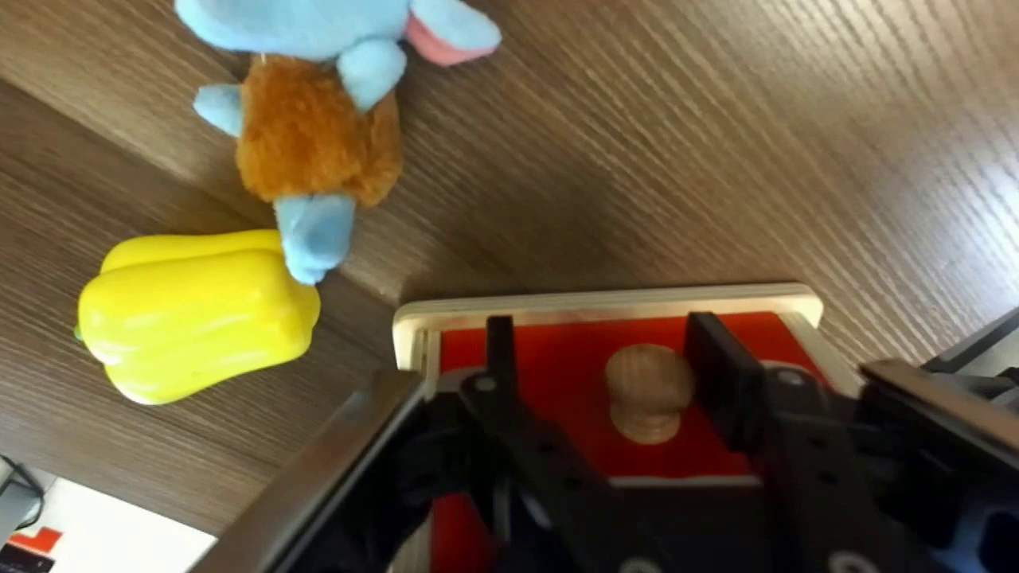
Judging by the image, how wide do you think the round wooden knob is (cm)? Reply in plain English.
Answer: Maybe 2.2 centimetres.
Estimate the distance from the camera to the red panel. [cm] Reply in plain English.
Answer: Its depth is about 18.4 centimetres.
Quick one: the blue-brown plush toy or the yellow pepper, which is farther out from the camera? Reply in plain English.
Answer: The yellow pepper, it's more distant.
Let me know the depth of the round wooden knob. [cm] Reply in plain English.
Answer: It's roughly 15.5 centimetres from the lens.
